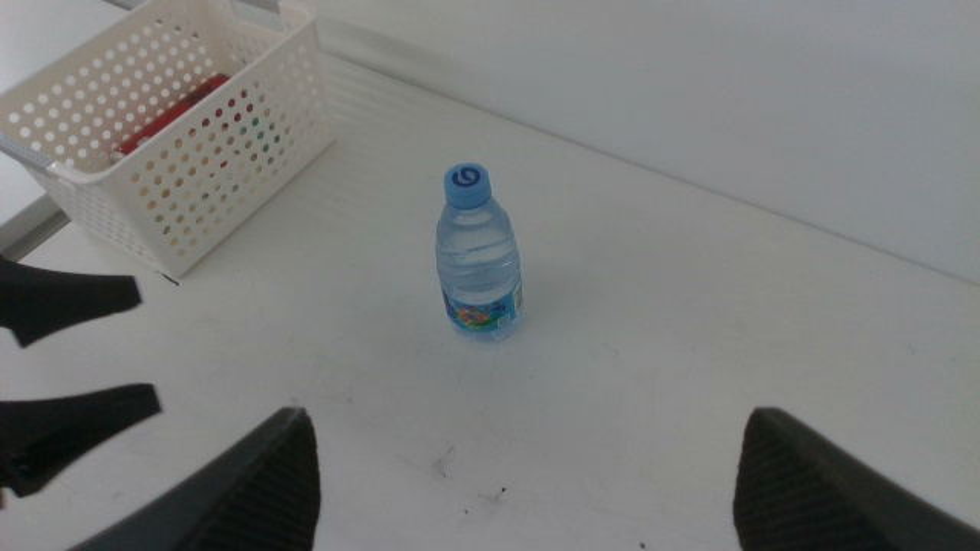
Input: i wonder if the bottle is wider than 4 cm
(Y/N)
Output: Y.
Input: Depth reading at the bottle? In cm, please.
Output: 50.6
